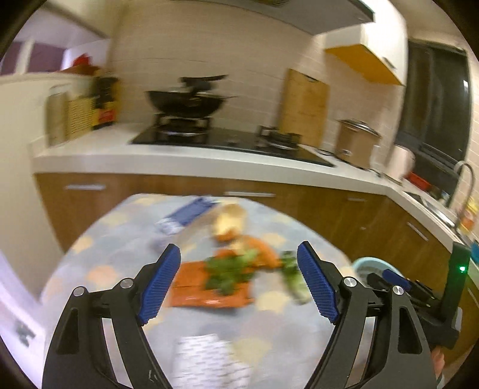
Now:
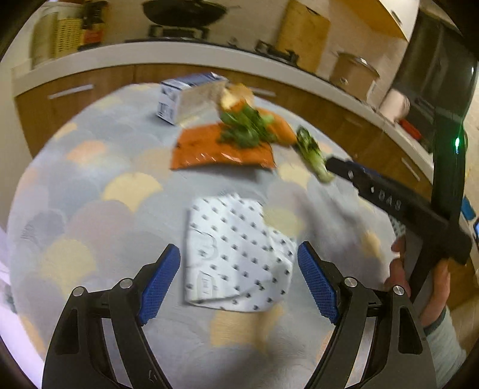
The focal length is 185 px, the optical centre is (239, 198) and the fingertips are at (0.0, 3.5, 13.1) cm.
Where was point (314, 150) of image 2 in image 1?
[294, 275]
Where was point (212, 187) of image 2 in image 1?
[198, 325]
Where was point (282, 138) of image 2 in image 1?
[266, 265]
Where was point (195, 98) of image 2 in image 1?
[190, 230]
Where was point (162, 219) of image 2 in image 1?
[160, 345]
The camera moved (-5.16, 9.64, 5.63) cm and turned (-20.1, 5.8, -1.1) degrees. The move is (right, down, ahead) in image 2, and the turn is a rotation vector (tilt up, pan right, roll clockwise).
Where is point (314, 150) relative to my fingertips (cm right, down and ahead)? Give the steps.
In image 1: (294, 275)
Lens distortion: too large to triangulate
Depth by eye ≈ 25.6 cm
Right of the camera ≈ 11.3 cm
Down from the camera ≈ -7.1 cm
Offset = (right, down, depth) - fingertips = (11.3, -7.1, 25.6) - (0.0, 3.5, 13.1) = (11.3, -10.6, 12.5) cm
Between the fingers? no
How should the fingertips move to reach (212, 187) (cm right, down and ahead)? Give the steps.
In image 1: (198, 325)
Lens distortion: too large to triangulate
Depth by eye ≈ 18.0 cm
Right of the camera = (x - centre x) × depth / focal length = (212 - 239) × 18.0 / 185 = -2.6 cm
Down from the camera = (y - centre y) × depth / focal length = (187 - 198) × 18.0 / 185 = -1.1 cm
Offset = (right, down, depth) - fingertips = (-2.6, -1.1, 18.0) - (0.0, 3.5, 13.1) = (-2.6, -4.6, 4.9) cm
Between the fingers? no
